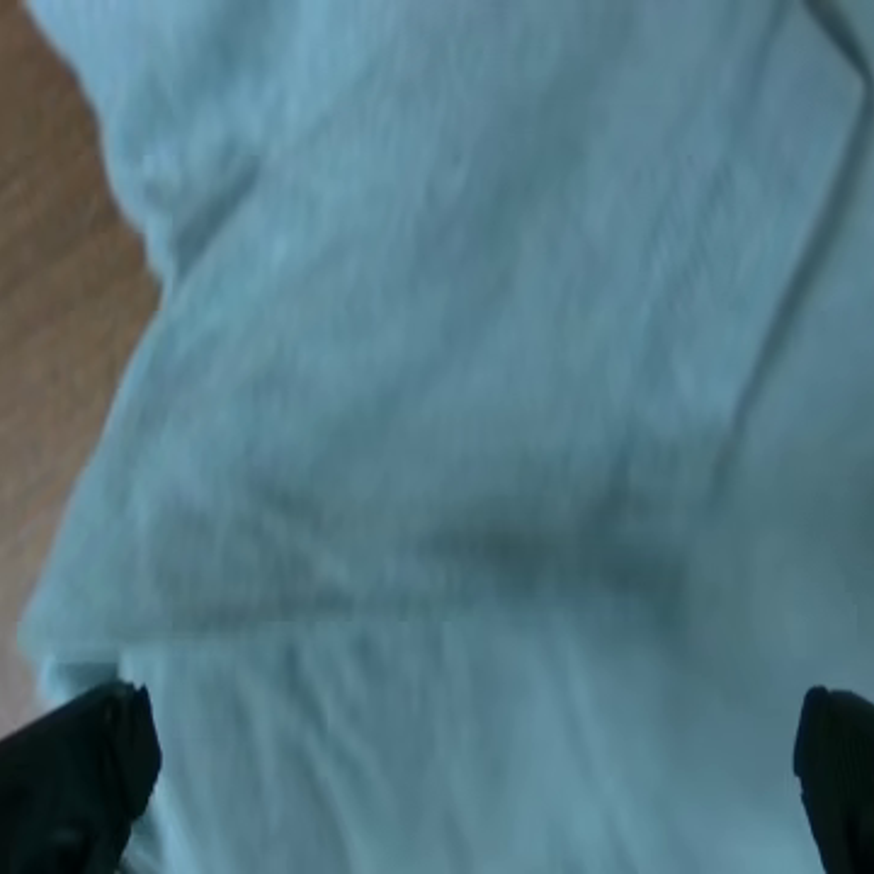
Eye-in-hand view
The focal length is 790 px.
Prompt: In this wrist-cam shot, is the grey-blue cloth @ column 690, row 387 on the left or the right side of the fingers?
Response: Right.

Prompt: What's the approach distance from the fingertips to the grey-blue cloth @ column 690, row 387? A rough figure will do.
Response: The grey-blue cloth @ column 690, row 387: 0.05 m.

